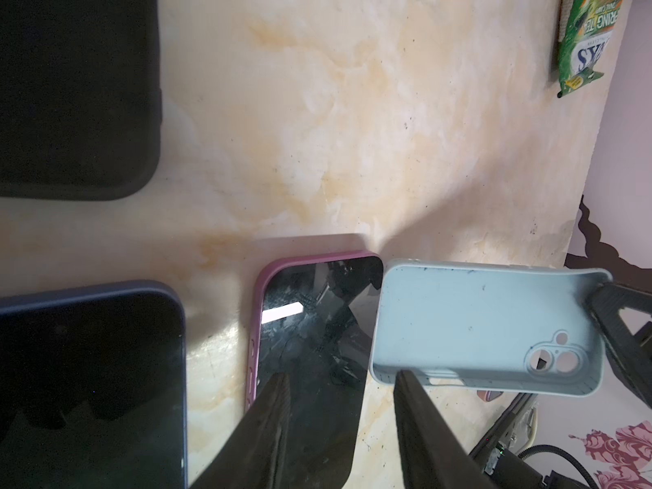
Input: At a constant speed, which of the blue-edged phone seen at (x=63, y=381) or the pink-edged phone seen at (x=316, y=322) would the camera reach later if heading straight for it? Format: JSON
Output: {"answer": "the pink-edged phone"}
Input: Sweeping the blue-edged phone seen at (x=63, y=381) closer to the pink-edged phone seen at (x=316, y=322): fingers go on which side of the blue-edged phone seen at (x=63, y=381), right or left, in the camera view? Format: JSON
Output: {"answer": "left"}
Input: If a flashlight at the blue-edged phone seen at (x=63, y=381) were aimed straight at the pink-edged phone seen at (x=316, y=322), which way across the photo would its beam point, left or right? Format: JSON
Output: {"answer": "right"}
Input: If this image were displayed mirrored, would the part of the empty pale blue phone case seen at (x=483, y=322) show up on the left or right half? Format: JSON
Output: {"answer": "left"}
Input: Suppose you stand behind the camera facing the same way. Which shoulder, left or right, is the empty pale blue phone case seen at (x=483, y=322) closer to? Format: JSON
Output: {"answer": "right"}
